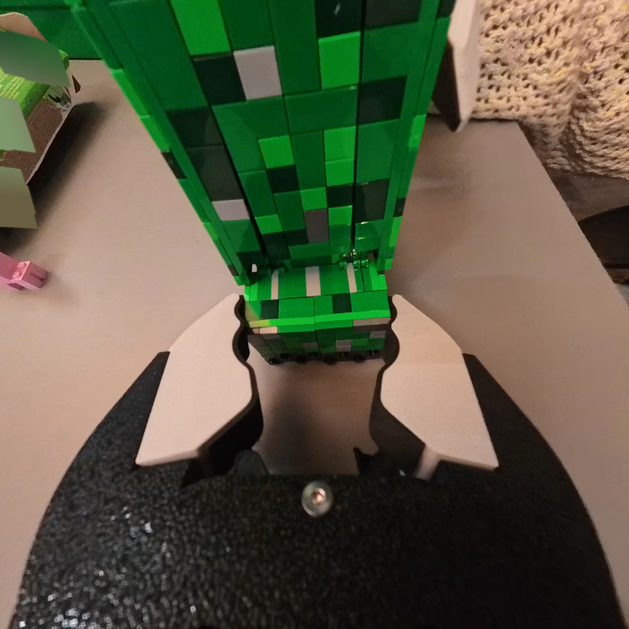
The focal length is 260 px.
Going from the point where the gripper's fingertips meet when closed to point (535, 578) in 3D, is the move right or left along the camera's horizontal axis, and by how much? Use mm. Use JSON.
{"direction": "right", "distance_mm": 33}

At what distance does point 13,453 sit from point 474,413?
9.13 inches

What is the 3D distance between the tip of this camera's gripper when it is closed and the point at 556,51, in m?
0.27

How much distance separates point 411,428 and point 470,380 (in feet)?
0.09

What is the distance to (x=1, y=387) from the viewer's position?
0.548 ft

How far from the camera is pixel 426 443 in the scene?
0.205 feet

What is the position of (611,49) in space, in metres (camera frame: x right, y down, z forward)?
(0.218, -0.195, 0.194)

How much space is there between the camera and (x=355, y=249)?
10.5 cm

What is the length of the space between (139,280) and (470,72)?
0.22 m

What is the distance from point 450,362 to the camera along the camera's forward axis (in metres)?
0.09

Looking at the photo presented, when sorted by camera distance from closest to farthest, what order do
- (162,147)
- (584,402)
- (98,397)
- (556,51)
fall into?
1. (162,147)
2. (584,402)
3. (98,397)
4. (556,51)

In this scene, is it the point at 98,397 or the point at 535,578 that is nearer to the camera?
the point at 535,578

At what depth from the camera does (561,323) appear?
151 mm

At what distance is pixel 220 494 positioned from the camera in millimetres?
50

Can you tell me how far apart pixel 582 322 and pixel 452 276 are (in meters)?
0.07

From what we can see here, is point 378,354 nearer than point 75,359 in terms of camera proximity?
Yes

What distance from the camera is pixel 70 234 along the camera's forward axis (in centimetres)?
22.0

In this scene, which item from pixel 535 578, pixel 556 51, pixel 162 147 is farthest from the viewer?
pixel 556 51

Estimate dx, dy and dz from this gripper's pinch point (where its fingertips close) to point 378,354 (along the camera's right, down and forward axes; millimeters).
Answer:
(35, 31, 3)

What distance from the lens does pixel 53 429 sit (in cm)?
15.3

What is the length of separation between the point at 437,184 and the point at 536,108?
11.6cm

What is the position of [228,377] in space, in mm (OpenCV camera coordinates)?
(-26, 19, 80)

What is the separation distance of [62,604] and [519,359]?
0.18 m

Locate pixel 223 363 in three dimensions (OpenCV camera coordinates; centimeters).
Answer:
(-2.9, 1.6, 8.5)

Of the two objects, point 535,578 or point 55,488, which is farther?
point 55,488

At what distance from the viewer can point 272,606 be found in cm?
3.8

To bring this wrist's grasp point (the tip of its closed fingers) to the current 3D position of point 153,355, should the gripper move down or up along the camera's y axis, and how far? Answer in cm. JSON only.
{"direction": "down", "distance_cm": 3.5}
